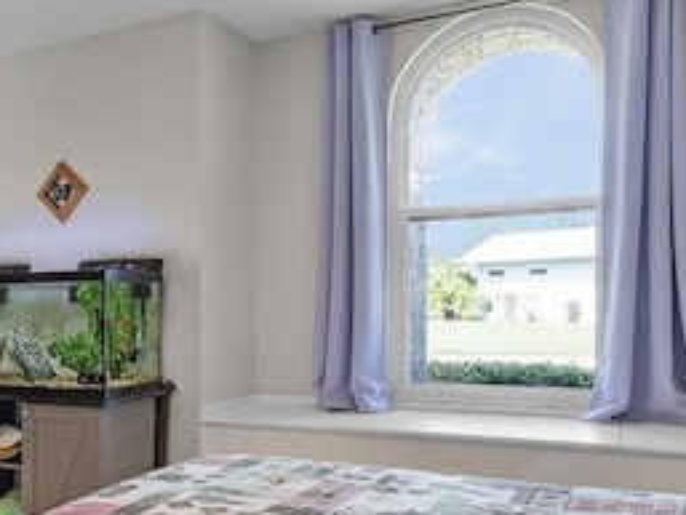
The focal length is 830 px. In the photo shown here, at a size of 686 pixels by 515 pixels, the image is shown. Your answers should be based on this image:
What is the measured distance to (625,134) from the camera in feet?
11.9

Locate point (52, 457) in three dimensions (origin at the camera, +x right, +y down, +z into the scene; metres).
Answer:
(-1.22, 0.85, 3.29)

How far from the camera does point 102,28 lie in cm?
382

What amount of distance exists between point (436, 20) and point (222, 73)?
3.30 feet

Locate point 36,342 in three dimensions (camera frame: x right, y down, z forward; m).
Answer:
(-1.33, 0.37, 3.40)

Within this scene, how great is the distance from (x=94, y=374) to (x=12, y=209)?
1.27 metres

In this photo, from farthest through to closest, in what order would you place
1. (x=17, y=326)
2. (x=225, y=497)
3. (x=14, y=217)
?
(x=14, y=217) > (x=17, y=326) > (x=225, y=497)

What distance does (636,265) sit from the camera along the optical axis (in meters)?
3.62

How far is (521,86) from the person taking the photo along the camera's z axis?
159 inches

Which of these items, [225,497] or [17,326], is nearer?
[225,497]

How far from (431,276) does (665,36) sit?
1.36 meters

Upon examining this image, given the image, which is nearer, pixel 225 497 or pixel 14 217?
pixel 225 497

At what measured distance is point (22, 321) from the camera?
341 centimetres

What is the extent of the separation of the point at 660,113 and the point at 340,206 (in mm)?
1306

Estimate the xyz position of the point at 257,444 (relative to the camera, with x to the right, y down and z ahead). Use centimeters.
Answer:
(-38, 80, 353)

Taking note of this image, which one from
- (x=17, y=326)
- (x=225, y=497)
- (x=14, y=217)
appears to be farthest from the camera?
(x=14, y=217)

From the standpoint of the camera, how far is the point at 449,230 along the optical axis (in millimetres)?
4132

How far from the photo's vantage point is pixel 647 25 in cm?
363

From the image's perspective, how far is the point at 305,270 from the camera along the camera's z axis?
418 centimetres

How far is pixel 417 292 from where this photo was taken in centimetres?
413

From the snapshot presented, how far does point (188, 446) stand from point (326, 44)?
2.05m

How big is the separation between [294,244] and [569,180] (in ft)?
4.11

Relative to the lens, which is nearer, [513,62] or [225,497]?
[225,497]
